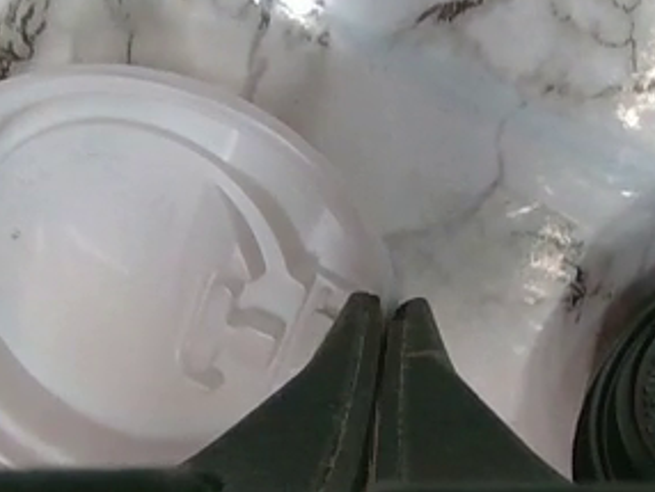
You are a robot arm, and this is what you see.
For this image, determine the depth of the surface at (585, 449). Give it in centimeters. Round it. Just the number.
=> 15
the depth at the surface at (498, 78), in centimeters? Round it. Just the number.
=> 14
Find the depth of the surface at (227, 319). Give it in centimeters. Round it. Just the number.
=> 17
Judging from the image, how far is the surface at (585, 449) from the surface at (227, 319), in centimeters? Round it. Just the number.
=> 7
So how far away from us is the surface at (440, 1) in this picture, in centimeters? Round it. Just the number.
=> 13
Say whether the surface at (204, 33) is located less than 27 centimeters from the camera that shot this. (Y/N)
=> Y.
